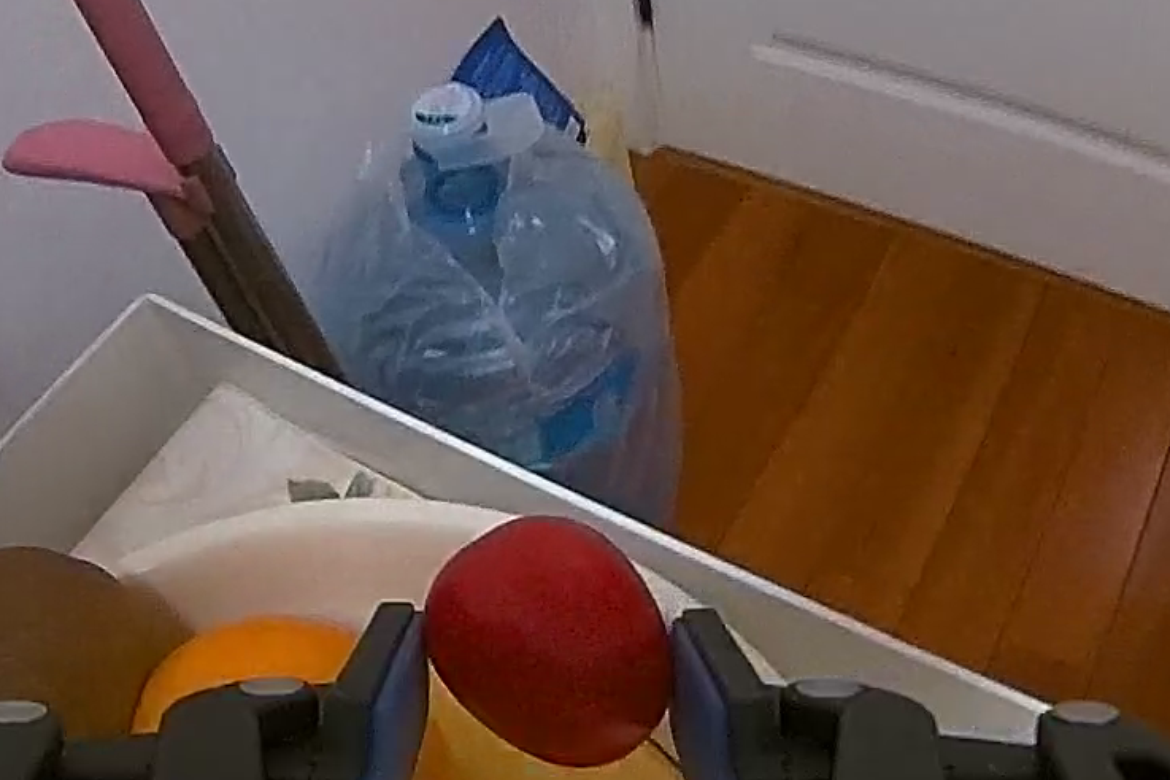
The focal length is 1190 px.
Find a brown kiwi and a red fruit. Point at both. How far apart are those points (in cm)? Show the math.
Brown kiwi: pixel (8, 623), depth ≈ 19.2 cm
Red fruit: pixel (545, 637), depth ≈ 13.4 cm
Offset in the image plane ≈ 9.6 cm
Depth offset = 19.2 − 13.4 = 5.8 cm
Distance = √(offset in the image plane² + depth offset²) = √(9.6² + 5.8²) = 11.2 cm
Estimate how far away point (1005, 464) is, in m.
1.12
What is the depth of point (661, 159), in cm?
146.5
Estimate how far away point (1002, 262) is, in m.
1.28
